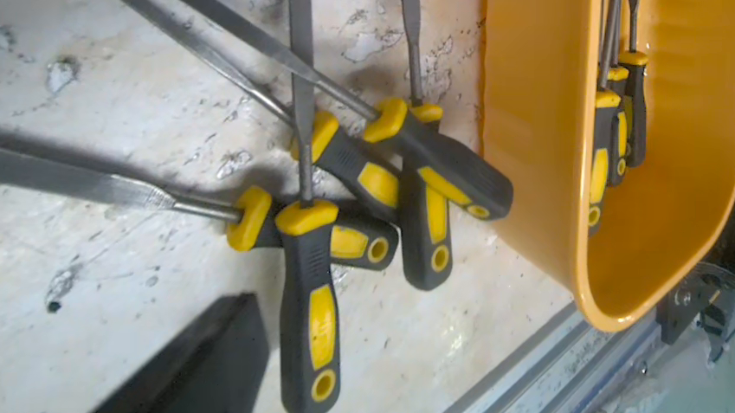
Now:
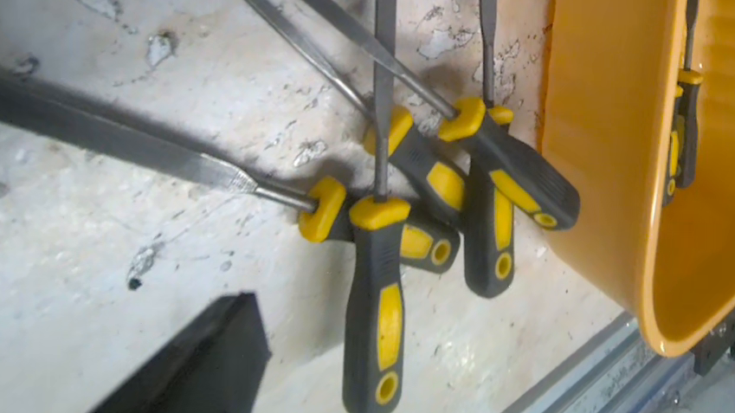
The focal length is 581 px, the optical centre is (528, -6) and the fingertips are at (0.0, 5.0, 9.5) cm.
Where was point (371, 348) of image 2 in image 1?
[305, 349]
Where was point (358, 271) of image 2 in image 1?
[289, 275]
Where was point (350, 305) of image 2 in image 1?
[283, 309]
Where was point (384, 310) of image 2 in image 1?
[316, 311]
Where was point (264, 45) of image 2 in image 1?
[174, 62]
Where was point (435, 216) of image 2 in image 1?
[373, 215]
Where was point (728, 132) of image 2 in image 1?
[677, 109]
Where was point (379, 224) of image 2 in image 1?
[305, 229]
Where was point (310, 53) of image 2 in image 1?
[223, 67]
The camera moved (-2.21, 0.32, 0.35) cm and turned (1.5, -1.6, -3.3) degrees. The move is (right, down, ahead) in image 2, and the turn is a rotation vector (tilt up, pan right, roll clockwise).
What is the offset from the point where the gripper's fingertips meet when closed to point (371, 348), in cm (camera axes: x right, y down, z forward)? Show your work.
In image 1: (305, 349)
Lens distortion: small
Corrected for the turn = (305, 349) rotated by (-1.5, 1.6, 3.3) degrees = (299, 353)
Disparity in x = 299 − 371 = -72 px
Pixels from centre = 299 − 528 = -229 px
Depth = (focal length × move right − pixels from centre × move ahead) / disparity = (581 × (-2.21) − (-229) × 0.35) / (-72) = (-1284.01 − (-80.15)) / (-72) = -1203.86 / (-72) = 16.7 cm
Right of the camera ≈ -4.5 cm
Down from the camera ≈ 9.5 cm
From the fingertips = (right, down, depth) − fingertips = (-4.5, 9.5, 16.7) − (0.0, 5.0, 9.5) = (-4.5, 4.5, 7.2) cm
If I closed now, would that point be between the fingertips? no
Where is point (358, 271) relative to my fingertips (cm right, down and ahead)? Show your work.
In image 1: (289, 275)
Lens distortion: small
Corrected for the turn = (289, 275) rotated by (-1.5, 1.6, 3.3) degrees = (289, 277)
Disparity in x = 289 − 358 = -69 px
Pixels from centre = 289 − 528 = -239 px
Depth = (focal length × move right − pixels from centre × move ahead) / disparity = (581 × (-2.21) − (-239) × 0.35) / (-69) = (-1284.01 − (-83.65)) / (-69) = -1200.36 / (-69) = 17.4 cm
Right of the camera ≈ -5.1 cm
Down from the camera ≈ 7.8 cm
From the fingertips = (right, down, depth) − fingertips = (-5.1, 7.8, 17.4) − (0.0, 5.0, 9.5) = (-5.1, 2.8, 7.9) cm
If I closed now, would that point be between the fingertips? no
